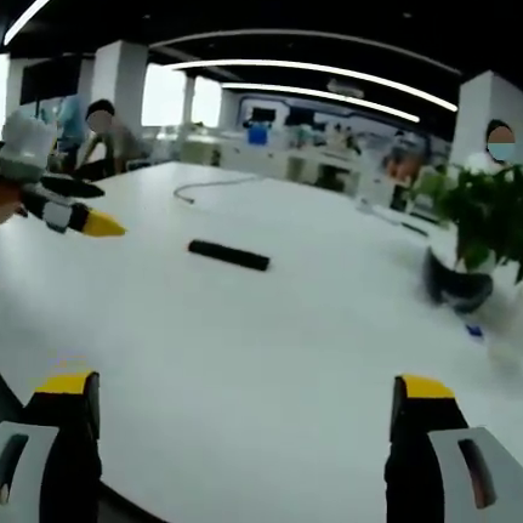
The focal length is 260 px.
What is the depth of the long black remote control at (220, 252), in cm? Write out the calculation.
Real size ≈ 14.9 cm
Opposite edges: (190, 244), (268, 265)
Apparent size = √((268 - 190)² + (265 - 244)²) = 81 px
Distance from the camera = focal length × real size / apparent size = 260 × 14.9 / 81 = 47.8 cm
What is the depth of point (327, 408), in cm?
21.6
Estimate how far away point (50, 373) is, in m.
0.196
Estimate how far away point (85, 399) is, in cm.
7.1
